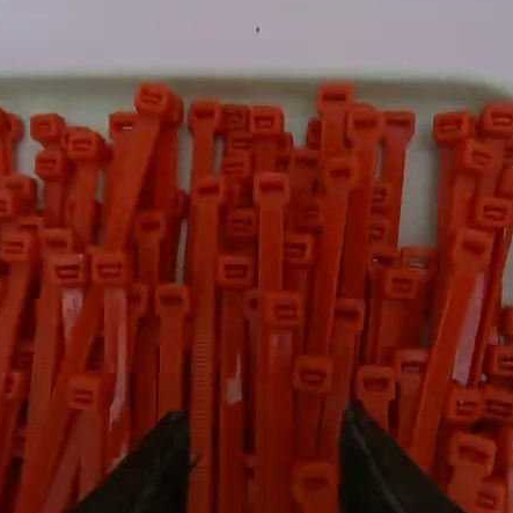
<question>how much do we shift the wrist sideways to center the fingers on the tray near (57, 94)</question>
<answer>Roughly 6.5 cm to the left.</answer>
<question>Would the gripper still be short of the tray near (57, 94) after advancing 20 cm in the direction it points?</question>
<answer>nope</answer>
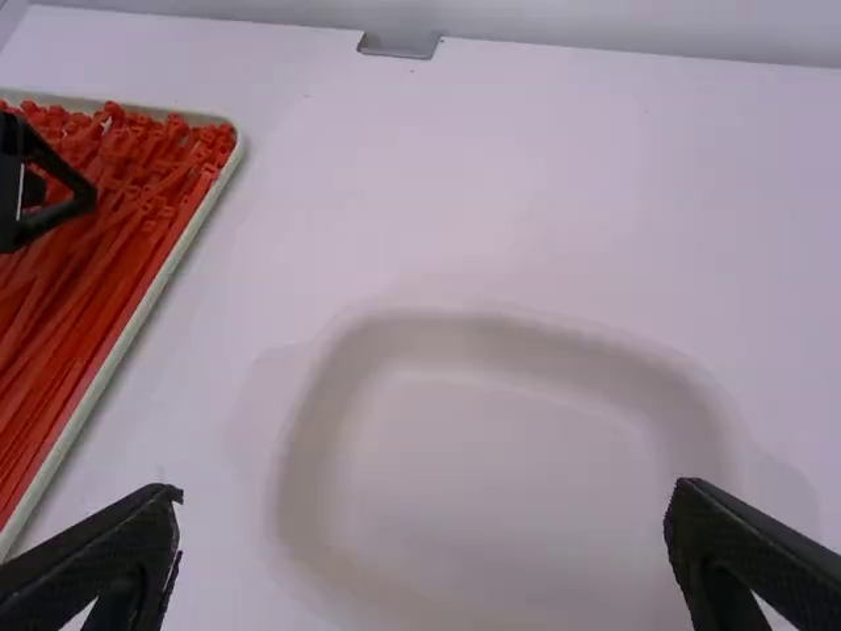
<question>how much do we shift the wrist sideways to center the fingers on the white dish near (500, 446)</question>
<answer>Roughly 3.7 cm to the right.</answer>
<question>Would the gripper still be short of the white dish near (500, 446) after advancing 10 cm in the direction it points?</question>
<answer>yep</answer>
